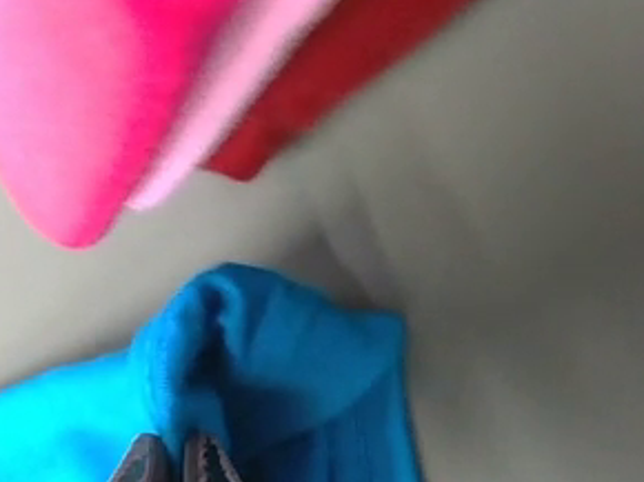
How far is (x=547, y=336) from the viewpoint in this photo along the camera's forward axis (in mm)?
134

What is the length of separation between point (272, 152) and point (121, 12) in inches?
2.86

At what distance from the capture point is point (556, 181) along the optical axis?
13.0cm

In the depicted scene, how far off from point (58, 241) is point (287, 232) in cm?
4.8

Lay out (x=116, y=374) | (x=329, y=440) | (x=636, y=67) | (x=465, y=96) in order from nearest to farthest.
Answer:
(x=636, y=67)
(x=465, y=96)
(x=329, y=440)
(x=116, y=374)

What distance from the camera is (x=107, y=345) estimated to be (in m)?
0.246

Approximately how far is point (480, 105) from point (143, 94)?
55mm

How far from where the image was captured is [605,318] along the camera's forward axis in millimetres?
127

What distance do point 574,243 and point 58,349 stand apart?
19.1cm

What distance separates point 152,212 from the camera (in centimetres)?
21.4

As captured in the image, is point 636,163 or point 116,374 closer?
point 636,163

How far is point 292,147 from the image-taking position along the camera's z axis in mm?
170

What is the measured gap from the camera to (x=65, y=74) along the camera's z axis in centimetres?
11.3

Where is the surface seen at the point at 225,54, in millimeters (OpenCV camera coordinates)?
(-11, -21, 102)

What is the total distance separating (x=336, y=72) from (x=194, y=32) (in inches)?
2.07

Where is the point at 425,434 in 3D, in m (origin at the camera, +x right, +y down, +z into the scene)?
(0.018, 0.034, 0.156)

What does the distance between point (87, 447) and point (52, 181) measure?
13.7 cm

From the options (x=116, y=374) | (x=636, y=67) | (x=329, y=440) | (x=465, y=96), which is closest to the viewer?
(x=636, y=67)

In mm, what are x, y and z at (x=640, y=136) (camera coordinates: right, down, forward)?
(40, -13, 119)

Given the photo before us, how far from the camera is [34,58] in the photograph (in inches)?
4.60

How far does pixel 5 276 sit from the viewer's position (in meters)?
0.298

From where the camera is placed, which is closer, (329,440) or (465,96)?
(465,96)
